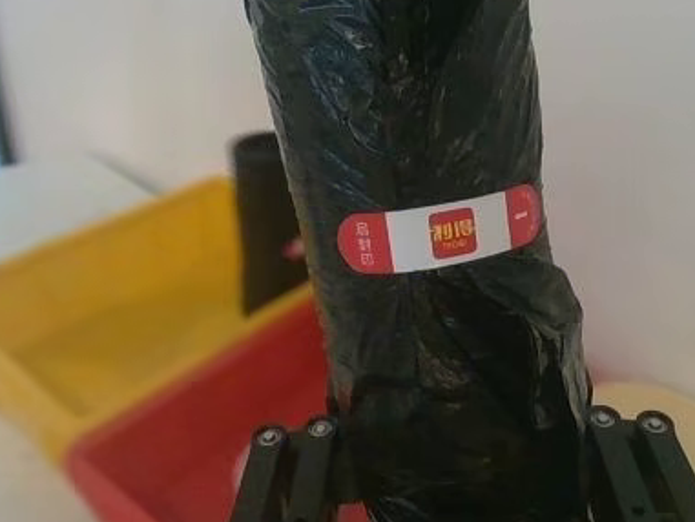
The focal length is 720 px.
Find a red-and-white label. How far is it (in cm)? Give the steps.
Pixel: (442, 230)
Endpoints: (340, 251), (543, 215)
Apparent size = √((543 - 340)² + (251 - 215)²) = 206 px
Actual size ≈ 3.5 cm
Distance = focal length × actual size / apparent size = 720 × 3.5 / 206 = 12.2 cm
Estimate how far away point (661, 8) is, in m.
0.35
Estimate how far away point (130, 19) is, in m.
0.65
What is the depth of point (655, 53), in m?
0.37
